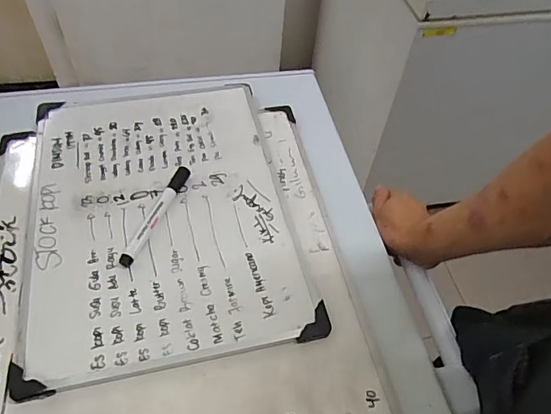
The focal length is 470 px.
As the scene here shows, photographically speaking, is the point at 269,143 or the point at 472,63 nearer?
the point at 269,143

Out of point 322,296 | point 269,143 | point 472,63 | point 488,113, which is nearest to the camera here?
point 322,296

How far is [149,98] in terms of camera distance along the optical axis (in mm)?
686

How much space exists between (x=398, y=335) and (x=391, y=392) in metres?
0.06

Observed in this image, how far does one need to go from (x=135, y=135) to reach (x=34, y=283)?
0.24 meters

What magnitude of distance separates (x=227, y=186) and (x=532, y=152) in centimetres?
34.0

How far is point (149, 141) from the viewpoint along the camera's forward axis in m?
0.63

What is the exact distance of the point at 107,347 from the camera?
457 mm

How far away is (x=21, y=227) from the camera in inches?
21.25

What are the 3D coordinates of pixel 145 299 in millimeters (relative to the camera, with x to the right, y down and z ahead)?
(-138, 97, 492)

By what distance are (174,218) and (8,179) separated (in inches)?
8.71

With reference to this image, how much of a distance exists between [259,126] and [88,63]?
1.30 m

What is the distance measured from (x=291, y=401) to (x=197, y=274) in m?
0.16

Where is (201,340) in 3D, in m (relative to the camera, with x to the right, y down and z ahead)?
(-0.074, 0.133, 0.467)

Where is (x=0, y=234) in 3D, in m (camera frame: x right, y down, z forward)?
(-0.319, 0.032, 0.534)

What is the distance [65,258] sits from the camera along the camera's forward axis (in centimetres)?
51.4

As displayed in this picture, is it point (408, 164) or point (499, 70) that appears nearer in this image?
point (499, 70)

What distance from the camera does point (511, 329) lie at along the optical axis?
1.357 ft

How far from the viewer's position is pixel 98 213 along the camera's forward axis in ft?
1.82

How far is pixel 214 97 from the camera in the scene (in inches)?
27.07

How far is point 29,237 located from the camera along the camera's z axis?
1.739 feet

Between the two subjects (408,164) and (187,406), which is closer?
(187,406)

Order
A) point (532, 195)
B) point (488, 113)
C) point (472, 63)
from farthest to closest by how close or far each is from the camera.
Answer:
point (488, 113) → point (472, 63) → point (532, 195)
